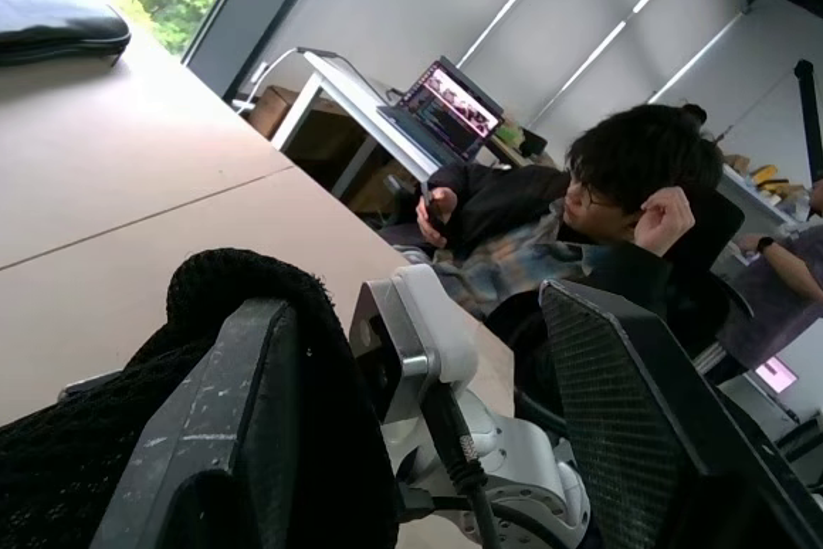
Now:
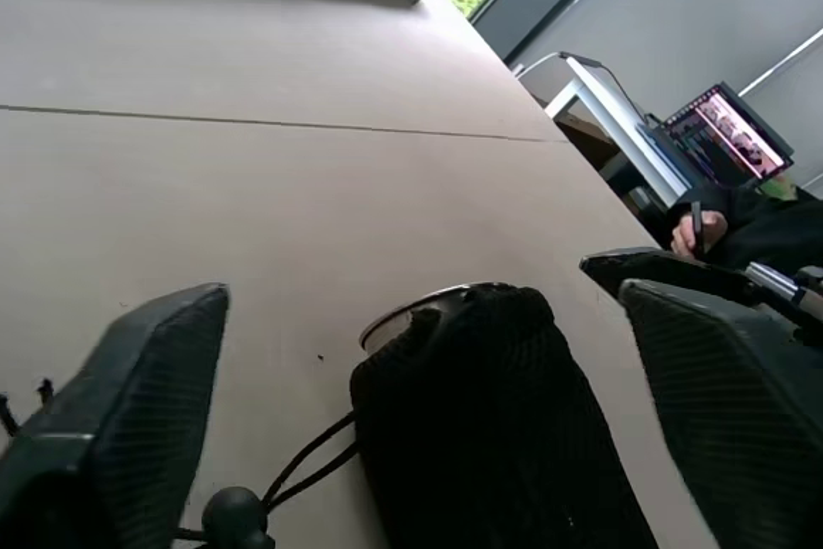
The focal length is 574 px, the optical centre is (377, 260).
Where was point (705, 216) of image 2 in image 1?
[435, 192]
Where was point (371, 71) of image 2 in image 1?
[62, 174]
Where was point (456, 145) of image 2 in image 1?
[166, 222]
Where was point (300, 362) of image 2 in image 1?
hidden
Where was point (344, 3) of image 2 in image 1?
[22, 101]
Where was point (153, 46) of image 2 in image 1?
out of view
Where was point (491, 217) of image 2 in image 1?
hidden
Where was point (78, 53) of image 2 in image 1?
out of view
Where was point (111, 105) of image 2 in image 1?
out of view
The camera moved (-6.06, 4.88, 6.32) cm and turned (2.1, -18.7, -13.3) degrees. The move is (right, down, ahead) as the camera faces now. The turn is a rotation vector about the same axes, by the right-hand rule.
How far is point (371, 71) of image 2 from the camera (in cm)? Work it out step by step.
Same point in image 1: (62, 174)
Lens distortion: small
Without the rotation = (62, 174) rotated by (-2.1, 18.7, 13.3) degrees = (297, 161)
Disparity in y = 161 − 71 = 90 px
Pixels from centre = 161 − 260 = -99 px
Depth = (focal length × move down − pixels from centre × move ahead) ÷ disparity = (574 × 4.88 − (-99) × 6.32) ÷ 90 = (2801.12 − (-625.68)) ÷ 90 = 3426.8 ÷ 90 = 38.1 cm
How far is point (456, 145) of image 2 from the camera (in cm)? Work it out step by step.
Same point in image 1: (166, 222)
Lens distortion: small
Without the rotation = (166, 222) rotated by (-2.1, 18.7, 13.3) degrees = (372, 221)
Disparity in x = 372 − 456 = -84 px
Pixels from centre = 372 − 377 = -5 px
Depth = (focal length × move right − pixels from centre × move ahead) ÷ disparity = (574 × (-6.06) − (-5) × 6.32) ÷ (-84) = (-3478.44 − (-31.6)) ÷ (-84) = -3446.84 ÷ (-84) = 41.0 cm
